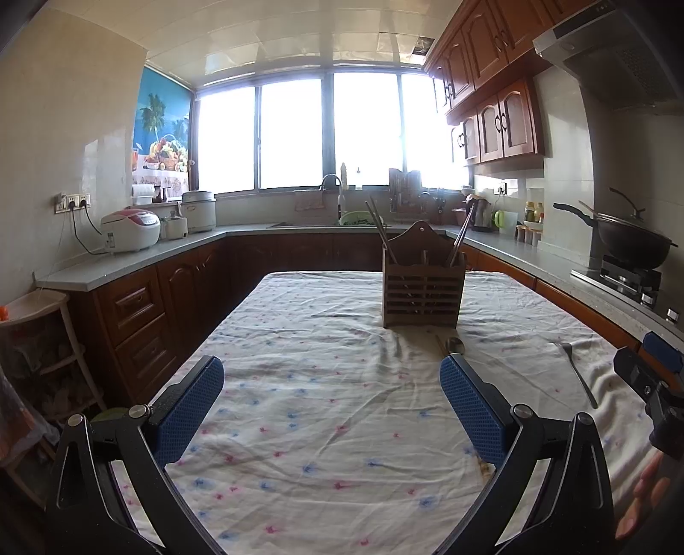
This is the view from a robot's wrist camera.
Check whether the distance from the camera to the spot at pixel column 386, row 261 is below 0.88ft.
no

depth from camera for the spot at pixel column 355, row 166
~6.7ft

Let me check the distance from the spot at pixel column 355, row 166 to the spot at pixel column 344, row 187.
~0.7ft

